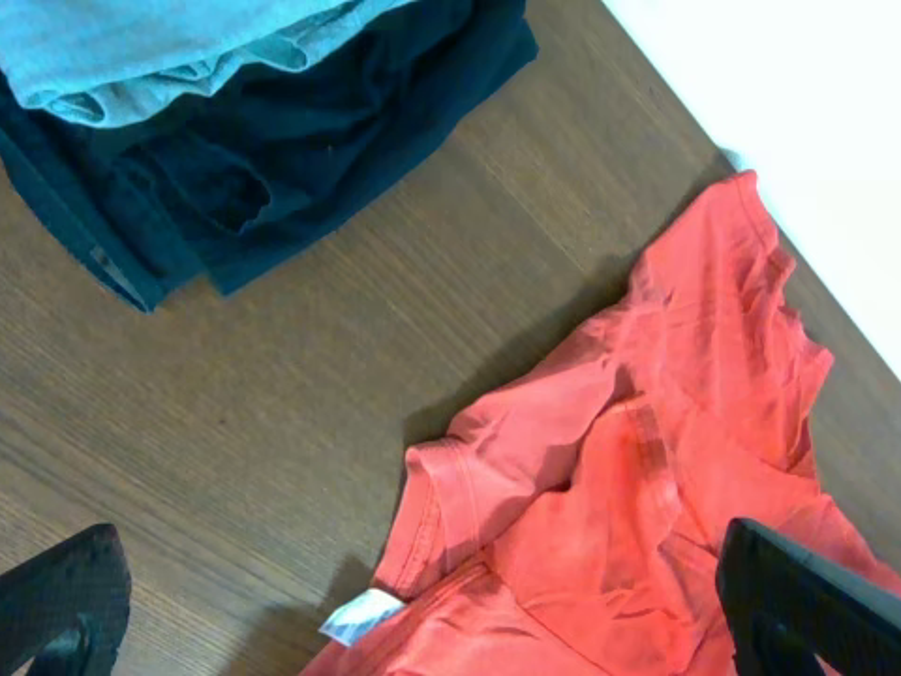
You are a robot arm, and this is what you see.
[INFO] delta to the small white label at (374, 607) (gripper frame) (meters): left 0.03 / down 0.20 / forward 0.15
